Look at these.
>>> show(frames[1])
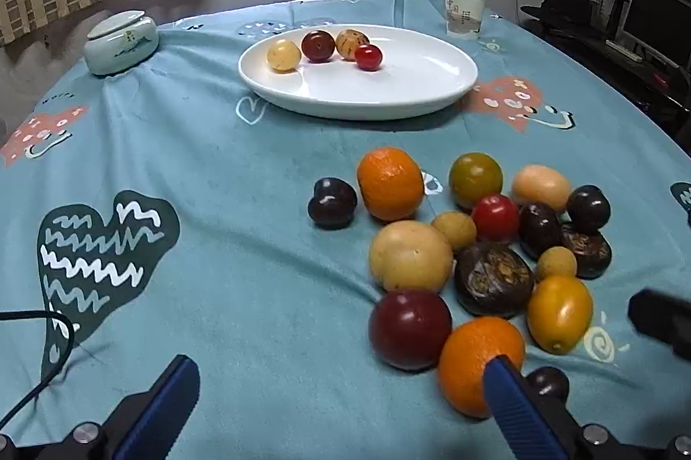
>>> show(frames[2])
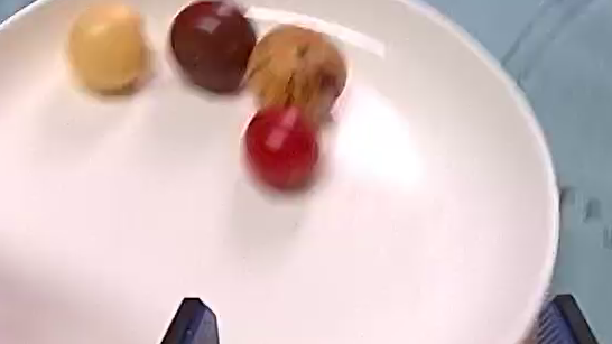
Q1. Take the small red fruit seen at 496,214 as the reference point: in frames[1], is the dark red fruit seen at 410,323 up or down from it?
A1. Down

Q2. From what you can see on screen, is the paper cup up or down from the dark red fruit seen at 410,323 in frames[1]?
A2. Up

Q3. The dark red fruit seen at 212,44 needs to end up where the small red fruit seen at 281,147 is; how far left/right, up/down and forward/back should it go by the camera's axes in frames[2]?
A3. Right: 34 millimeters, down: 44 millimeters and back: 25 millimeters

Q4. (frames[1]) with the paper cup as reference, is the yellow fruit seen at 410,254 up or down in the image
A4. Down

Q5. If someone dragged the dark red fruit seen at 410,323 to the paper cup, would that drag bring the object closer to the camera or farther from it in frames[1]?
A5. Farther

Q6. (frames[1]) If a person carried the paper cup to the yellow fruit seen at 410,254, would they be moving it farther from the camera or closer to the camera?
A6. Closer

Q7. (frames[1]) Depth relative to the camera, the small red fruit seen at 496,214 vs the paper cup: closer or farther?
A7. Closer

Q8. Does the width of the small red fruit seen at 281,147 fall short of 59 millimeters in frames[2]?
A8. Yep

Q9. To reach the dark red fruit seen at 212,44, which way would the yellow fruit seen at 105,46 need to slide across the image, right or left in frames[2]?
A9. Right

